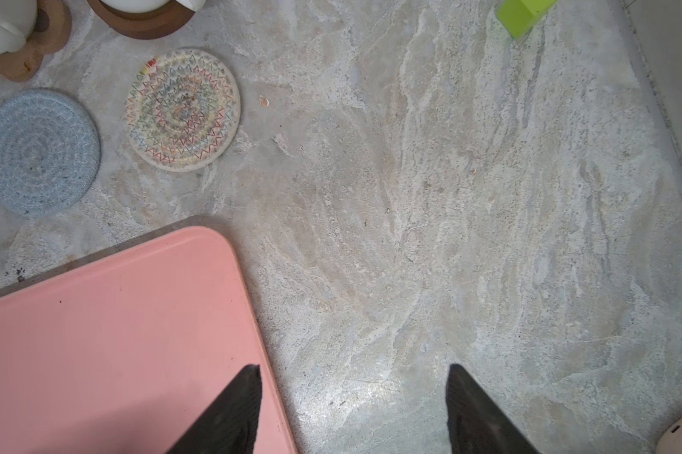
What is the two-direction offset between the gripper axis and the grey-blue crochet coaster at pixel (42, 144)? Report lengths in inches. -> 10.7 inches left, 1.1 inches up
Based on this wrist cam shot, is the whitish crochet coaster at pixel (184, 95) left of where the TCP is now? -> Yes
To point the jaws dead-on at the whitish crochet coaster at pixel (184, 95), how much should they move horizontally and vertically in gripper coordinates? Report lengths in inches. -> 5.7 inches left, 2.5 inches up
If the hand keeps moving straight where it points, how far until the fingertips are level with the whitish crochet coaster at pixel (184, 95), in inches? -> 8.7 inches
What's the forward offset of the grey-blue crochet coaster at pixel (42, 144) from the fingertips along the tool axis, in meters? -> 0.200 meters
